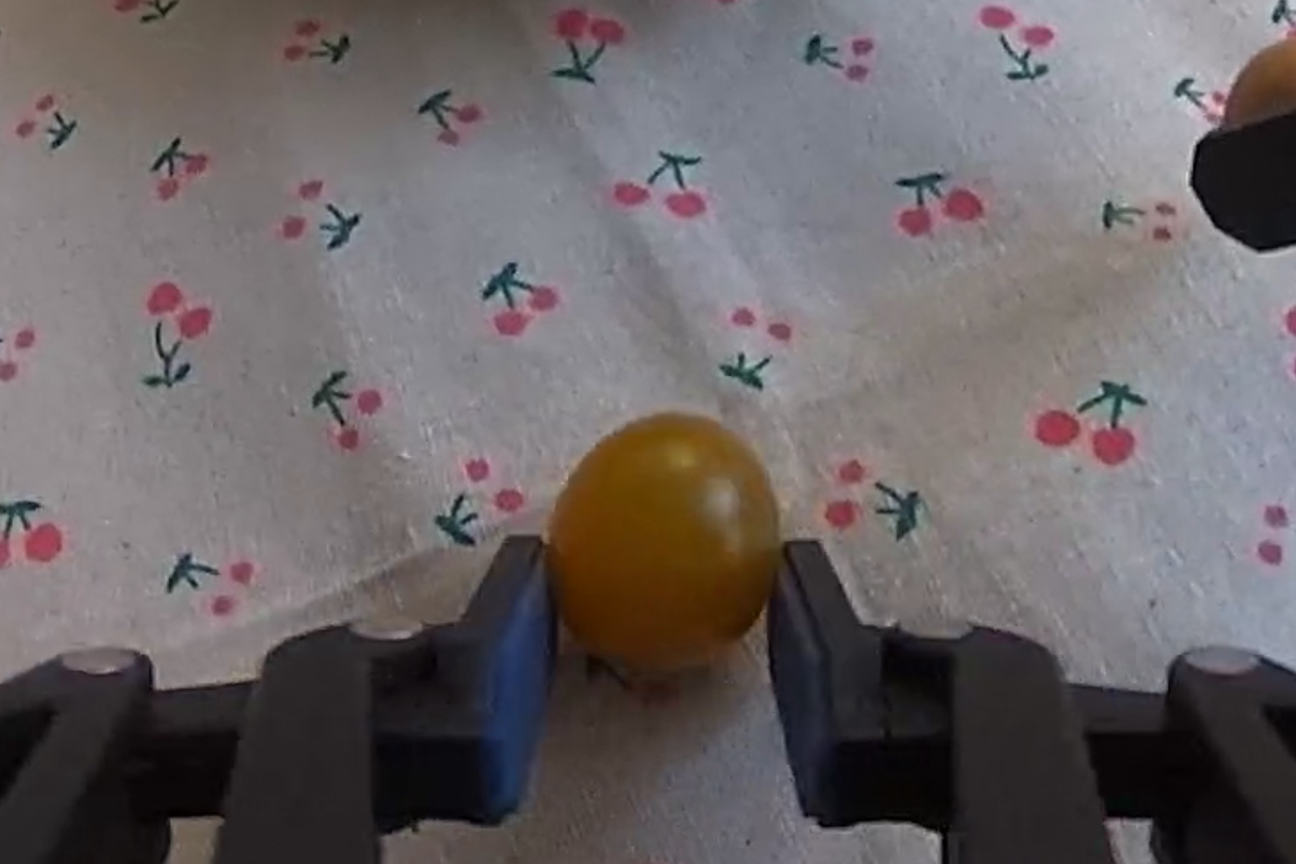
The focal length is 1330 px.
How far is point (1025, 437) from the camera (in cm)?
18.5
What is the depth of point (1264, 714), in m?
0.085
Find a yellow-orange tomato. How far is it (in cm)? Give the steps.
Position in the image: (664, 563)
Edge pixels: (630, 424), (701, 664)
Apparent span = sqrt((701 - 630)^2 + (664 - 424)^2) = 250 px
Real span ≈ 2.9 cm
Distance = focal length * real span / apparent span = 1330 * 2.9 / 250 = 15.4 cm
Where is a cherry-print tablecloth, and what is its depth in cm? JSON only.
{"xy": [146, 165], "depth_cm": 22.0}
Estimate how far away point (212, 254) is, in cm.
20.8
